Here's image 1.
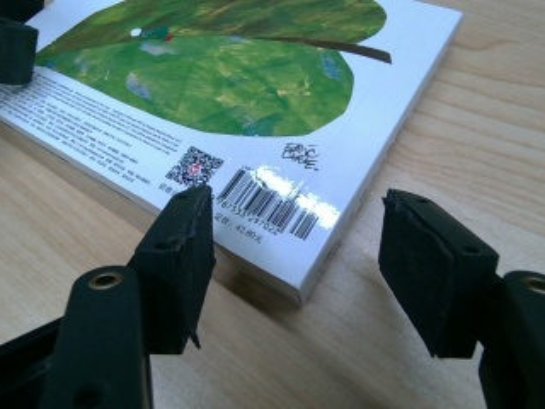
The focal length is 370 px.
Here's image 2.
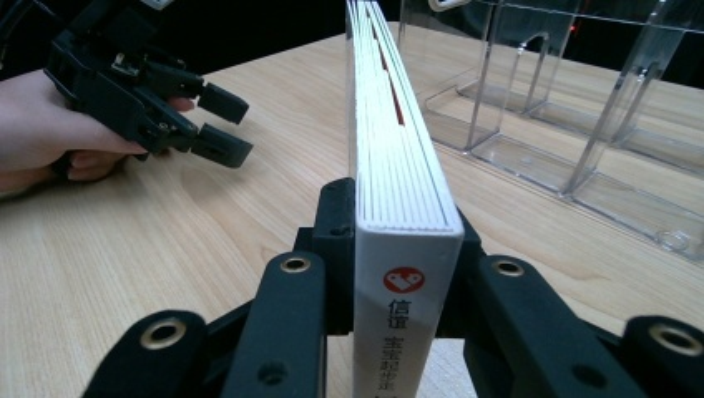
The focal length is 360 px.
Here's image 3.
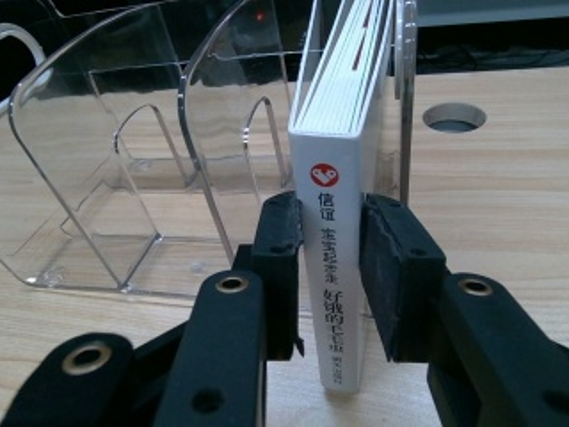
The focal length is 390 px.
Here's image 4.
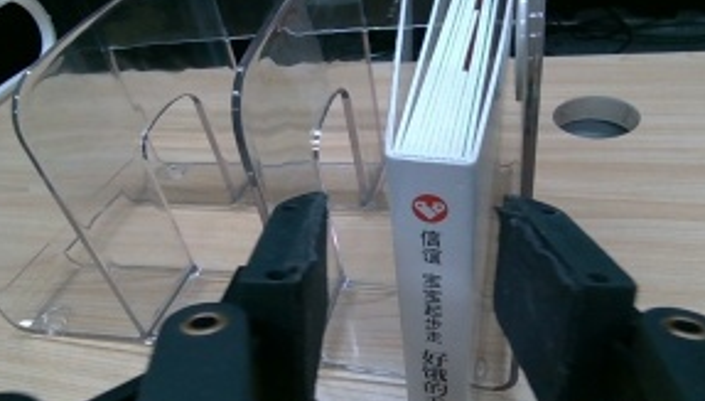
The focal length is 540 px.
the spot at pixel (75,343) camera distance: 0.255 metres
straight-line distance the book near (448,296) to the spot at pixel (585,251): 0.025 metres
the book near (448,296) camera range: 0.095 metres
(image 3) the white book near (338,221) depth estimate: 0.096 metres
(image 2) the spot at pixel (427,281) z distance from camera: 0.069 metres
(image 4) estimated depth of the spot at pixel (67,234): 0.292 metres
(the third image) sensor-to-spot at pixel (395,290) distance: 0.076 metres
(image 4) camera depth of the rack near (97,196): 0.210 metres
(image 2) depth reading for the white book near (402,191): 0.072 metres
